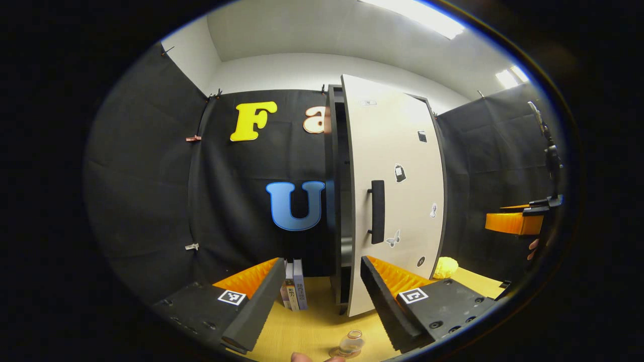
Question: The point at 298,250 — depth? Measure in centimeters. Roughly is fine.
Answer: The camera is 85 centimeters from the point at 298,250.

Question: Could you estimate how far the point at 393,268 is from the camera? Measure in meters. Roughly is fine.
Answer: It's 0.11 meters away.

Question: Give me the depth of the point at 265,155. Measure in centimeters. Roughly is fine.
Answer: Around 89 centimeters.

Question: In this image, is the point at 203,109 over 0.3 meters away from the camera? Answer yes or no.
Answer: yes

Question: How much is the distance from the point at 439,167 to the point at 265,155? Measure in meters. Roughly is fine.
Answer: Best guess: 0.86 meters.

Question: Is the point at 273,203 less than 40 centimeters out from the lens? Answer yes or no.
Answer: no

